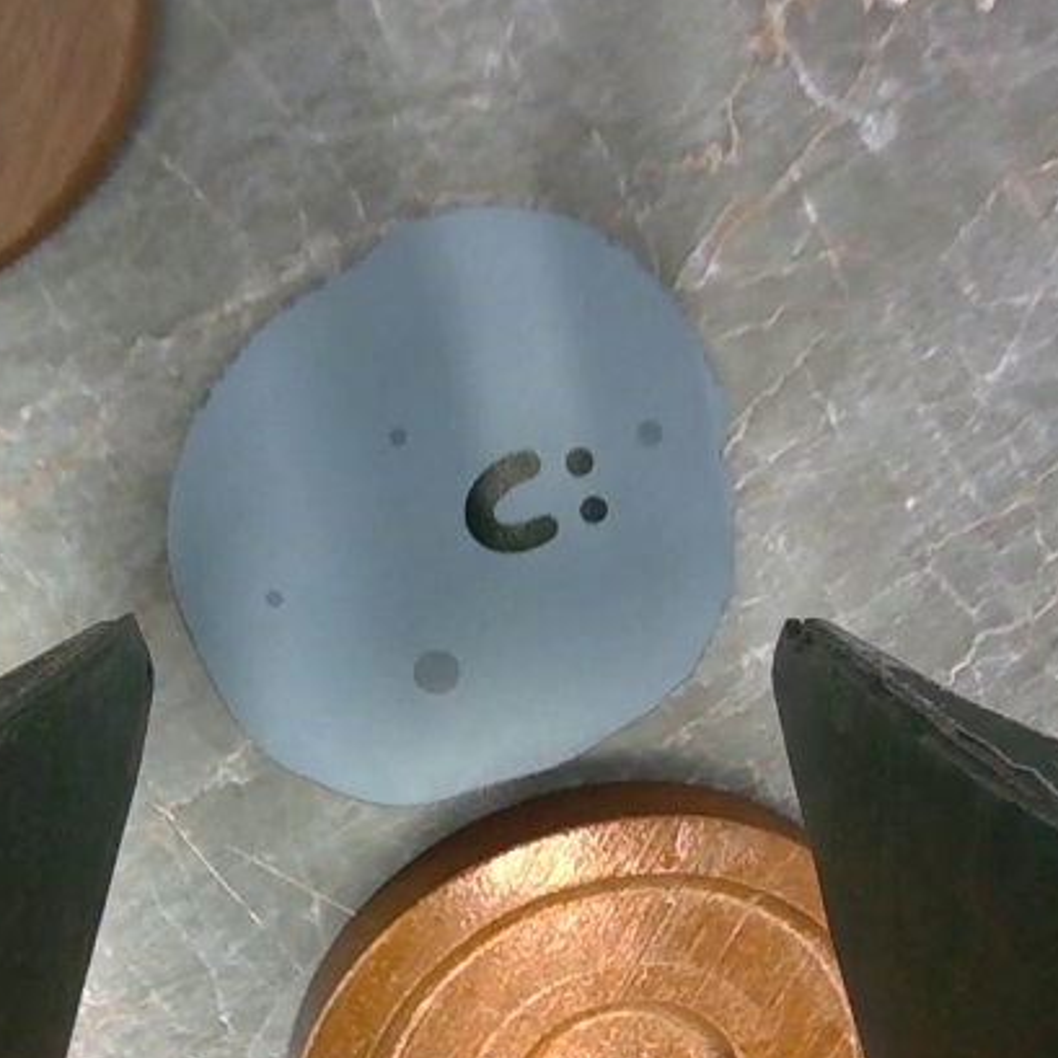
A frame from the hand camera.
Hey, can you tell me if the blue-grey coaster at pixel <456, 492> is wider than 4.5 inches?
A: Yes B: No
-> B
To drag the orange-brown ringed coaster at pixel <578, 984> across to the blue-grey coaster at pixel <456, 492>, does it go up or down in the image?
A: down B: up
-> B
